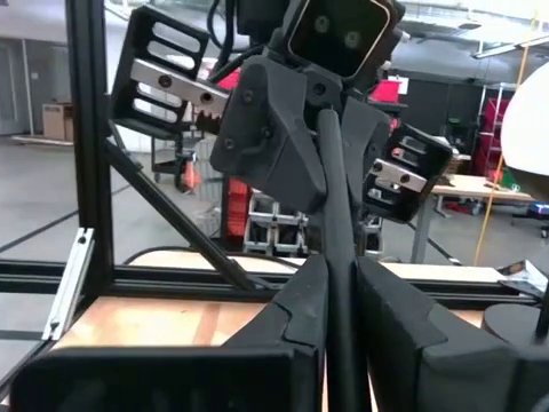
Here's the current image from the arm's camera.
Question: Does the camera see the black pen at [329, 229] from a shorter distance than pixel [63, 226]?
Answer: yes

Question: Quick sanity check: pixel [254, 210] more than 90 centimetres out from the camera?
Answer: yes

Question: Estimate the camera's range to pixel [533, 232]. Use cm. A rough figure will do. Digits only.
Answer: 359

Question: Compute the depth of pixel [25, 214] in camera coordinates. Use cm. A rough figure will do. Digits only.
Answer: 307

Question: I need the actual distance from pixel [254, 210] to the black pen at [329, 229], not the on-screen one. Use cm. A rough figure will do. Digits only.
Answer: 211

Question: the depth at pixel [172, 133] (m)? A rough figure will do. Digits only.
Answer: 0.19

